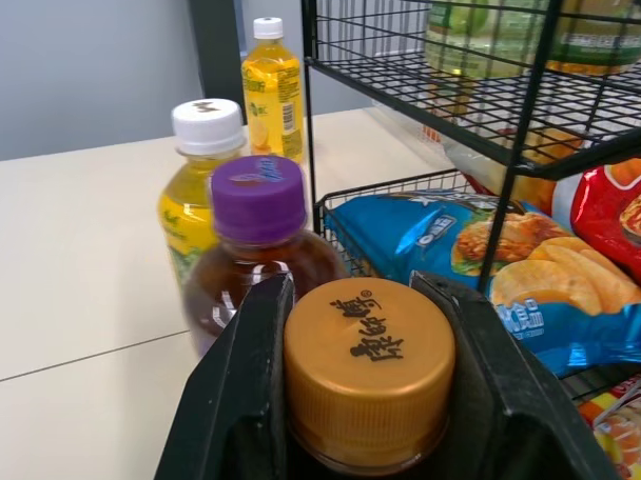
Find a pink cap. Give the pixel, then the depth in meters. not in view
